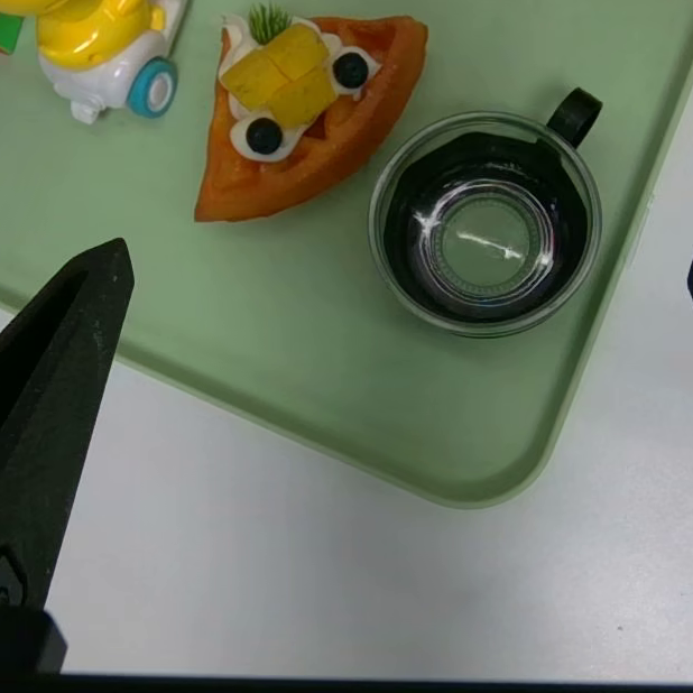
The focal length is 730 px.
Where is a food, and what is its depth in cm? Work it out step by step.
Position in the image: (317, 80)
Edge pixels: (299, 203), (327, 18)
Span in the image = √((327 − 299)² + (203 − 18)²) = 187 px
Real span ≈ 7.1 cm
Depth = focal length × real span / span in the image = 730 × 7.1 / 187 = 27.7 cm
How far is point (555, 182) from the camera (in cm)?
25.4
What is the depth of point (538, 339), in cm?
28.4
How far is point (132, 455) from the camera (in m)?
0.317
